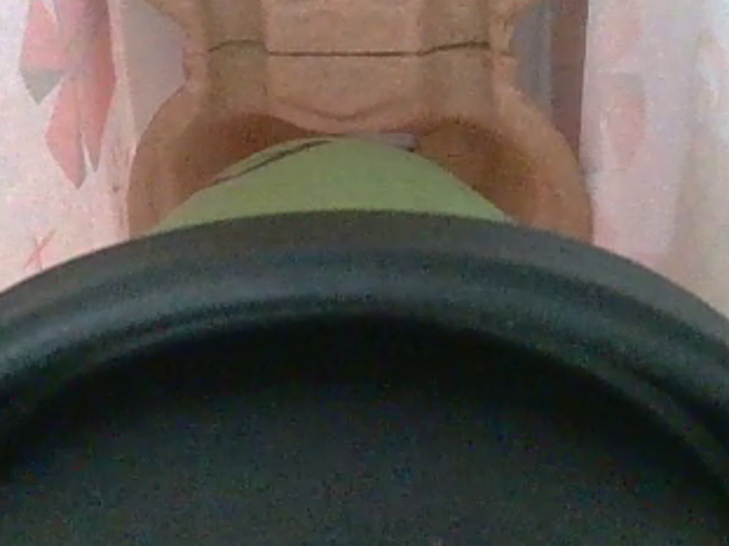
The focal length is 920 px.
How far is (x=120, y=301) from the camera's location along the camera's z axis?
0.183ft

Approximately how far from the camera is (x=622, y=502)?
0.054m

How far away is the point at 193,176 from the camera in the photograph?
16.8cm

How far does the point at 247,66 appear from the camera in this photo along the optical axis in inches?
6.30

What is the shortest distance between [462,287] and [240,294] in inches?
0.53

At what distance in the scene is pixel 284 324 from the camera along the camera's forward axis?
5.6cm

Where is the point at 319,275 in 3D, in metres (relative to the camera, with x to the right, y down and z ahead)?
(-0.003, 0.000, 0.055)

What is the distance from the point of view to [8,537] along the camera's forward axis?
0.052 meters

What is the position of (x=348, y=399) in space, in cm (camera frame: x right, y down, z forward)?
(-0.1, 0.8, 5.5)

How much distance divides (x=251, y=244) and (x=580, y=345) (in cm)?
2.1

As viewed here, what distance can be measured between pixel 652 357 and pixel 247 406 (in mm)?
25

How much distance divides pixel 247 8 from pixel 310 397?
0.116 metres

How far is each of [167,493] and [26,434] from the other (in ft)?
0.049

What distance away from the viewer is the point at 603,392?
0.200 ft

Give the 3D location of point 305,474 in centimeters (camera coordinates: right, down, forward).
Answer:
(-0.3, 1.1, 5.0)

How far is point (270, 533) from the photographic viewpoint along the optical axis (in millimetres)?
47

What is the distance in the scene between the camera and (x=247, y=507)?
49 millimetres
